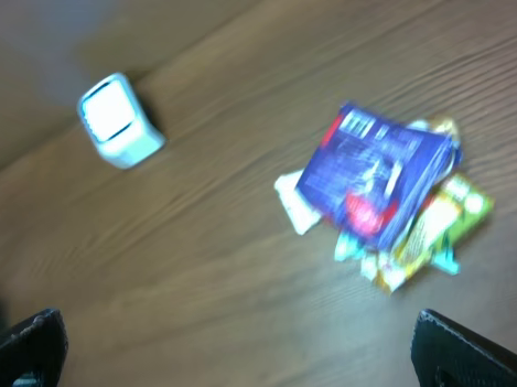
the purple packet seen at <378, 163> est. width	12.0 centimetres.
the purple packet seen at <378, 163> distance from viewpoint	34.8 centimetres.
